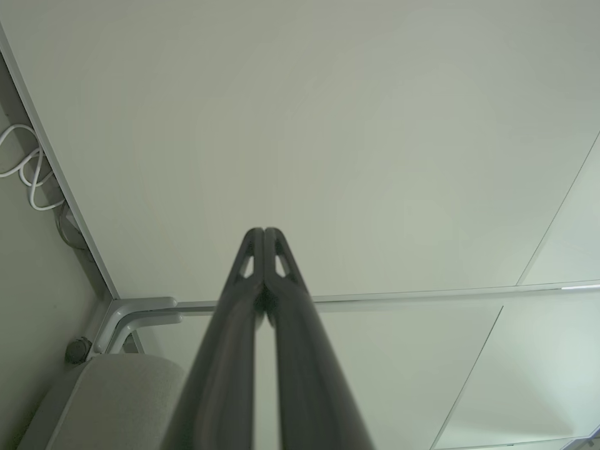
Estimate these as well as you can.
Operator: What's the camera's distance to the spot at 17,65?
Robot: 479mm
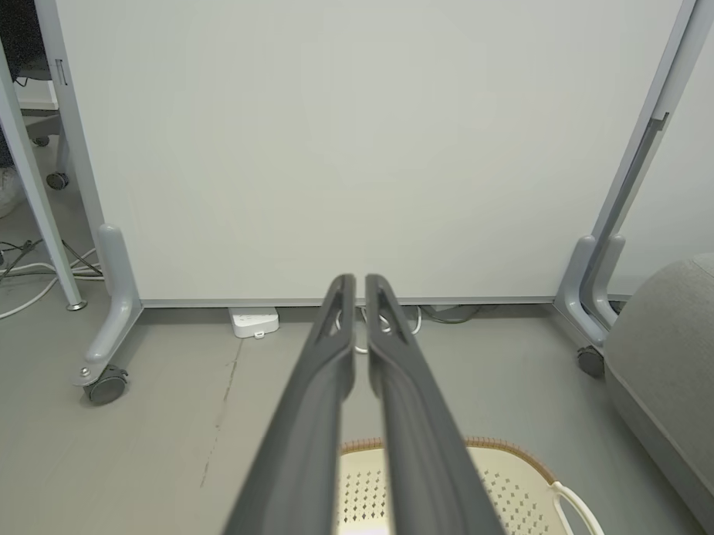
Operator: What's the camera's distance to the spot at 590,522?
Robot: 357mm
